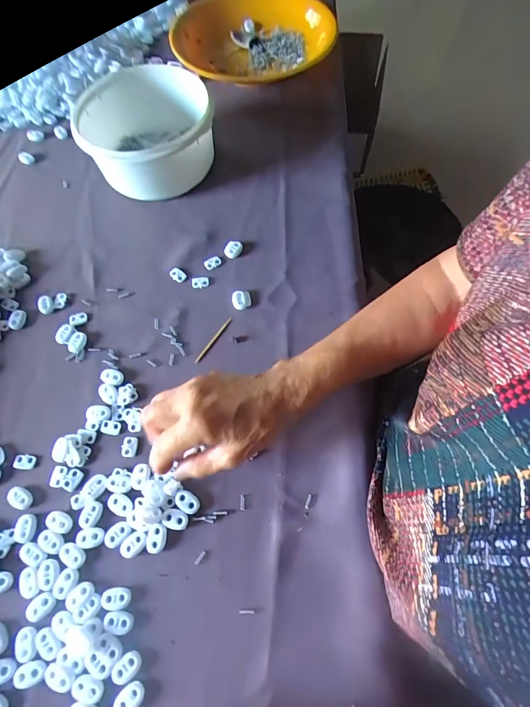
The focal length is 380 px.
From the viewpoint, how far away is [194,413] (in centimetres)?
26.5

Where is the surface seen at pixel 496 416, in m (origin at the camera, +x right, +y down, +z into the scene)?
(0.119, 0.032, 0.195)

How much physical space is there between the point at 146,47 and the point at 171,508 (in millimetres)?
681

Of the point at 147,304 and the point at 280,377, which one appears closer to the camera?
the point at 280,377

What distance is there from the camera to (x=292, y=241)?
43.6 cm

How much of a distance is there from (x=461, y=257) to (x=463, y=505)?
0.573 ft

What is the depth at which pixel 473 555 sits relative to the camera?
0.660 ft

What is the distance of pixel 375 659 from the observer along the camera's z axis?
0.904ft

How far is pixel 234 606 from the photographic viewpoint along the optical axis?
297 mm

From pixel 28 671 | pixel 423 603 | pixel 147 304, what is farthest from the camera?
pixel 147 304

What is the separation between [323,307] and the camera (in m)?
0.40

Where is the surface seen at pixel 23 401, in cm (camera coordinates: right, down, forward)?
(-23.8, 4.7, 37.5)

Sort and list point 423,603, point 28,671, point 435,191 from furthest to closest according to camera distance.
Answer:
1. point 435,191
2. point 28,671
3. point 423,603

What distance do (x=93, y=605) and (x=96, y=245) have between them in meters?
0.36

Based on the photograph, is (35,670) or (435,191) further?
(435,191)

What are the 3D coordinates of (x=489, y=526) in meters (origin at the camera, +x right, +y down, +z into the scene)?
(0.119, 0.092, 0.202)

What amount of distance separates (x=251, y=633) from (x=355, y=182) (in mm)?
825

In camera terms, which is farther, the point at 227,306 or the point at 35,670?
the point at 227,306

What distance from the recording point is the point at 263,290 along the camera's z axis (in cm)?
41.6

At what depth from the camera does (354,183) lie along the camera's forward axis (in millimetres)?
832

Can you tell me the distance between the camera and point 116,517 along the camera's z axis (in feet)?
1.07

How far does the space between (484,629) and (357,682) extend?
14.0 cm

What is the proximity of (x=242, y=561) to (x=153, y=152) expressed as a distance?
40.3 centimetres
